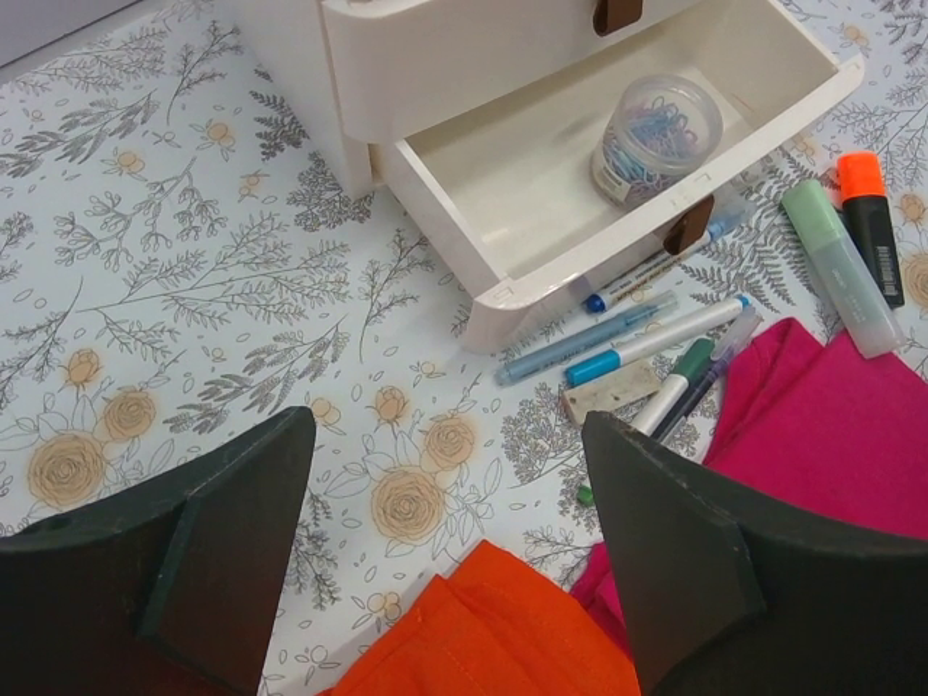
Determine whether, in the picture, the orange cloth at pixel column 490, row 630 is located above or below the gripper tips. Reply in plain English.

In the picture, the orange cloth at pixel column 490, row 630 is below the gripper tips.

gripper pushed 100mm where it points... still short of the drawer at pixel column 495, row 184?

Yes

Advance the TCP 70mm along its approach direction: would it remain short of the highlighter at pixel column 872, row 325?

Yes

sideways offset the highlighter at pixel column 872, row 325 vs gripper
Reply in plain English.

245mm to the right.

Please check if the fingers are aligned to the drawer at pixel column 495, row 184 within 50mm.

No

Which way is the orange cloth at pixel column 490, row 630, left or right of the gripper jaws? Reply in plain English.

That's right.

